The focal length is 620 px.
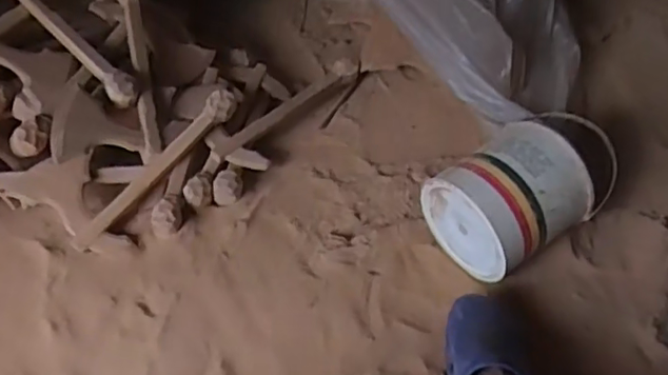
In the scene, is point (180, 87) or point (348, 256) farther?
point (180, 87)

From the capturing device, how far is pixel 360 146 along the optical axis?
1173 mm

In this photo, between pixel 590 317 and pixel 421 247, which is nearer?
pixel 590 317

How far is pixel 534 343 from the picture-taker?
82.0 cm

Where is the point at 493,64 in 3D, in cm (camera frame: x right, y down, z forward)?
(28.1, -21.6, 109.7)

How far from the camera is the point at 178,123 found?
1.13m

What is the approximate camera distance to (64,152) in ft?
3.33

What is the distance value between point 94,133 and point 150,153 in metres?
0.10

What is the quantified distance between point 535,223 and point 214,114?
57.7cm

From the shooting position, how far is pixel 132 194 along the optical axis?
107.1cm

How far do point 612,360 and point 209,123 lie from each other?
2.407ft

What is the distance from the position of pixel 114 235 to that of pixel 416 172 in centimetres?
53.5

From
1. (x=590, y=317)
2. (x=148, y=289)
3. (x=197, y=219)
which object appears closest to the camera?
(x=590, y=317)

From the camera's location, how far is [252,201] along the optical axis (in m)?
1.10

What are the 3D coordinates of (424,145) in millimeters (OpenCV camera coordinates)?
(167, -77, 1154)

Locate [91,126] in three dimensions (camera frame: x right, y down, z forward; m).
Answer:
(-0.402, -0.100, 1.031)

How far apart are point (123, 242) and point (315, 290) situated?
349mm

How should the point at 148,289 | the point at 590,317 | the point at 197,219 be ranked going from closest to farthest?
the point at 590,317 → the point at 148,289 → the point at 197,219

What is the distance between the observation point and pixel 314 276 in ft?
3.18

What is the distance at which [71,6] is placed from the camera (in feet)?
3.87

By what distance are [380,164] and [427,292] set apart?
0.28 m

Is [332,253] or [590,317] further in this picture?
[332,253]

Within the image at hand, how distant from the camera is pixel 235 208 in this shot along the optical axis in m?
1.10
